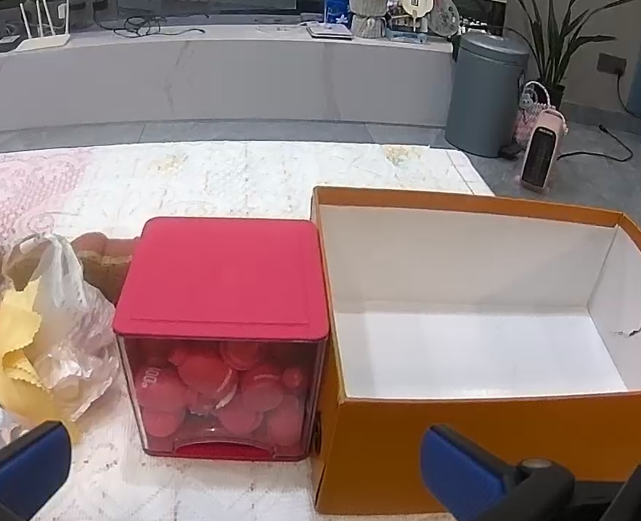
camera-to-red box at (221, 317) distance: 0.287 m.
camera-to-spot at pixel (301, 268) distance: 0.327 m.
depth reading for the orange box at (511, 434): 0.260 m.
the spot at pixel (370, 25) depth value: 1.825 m.
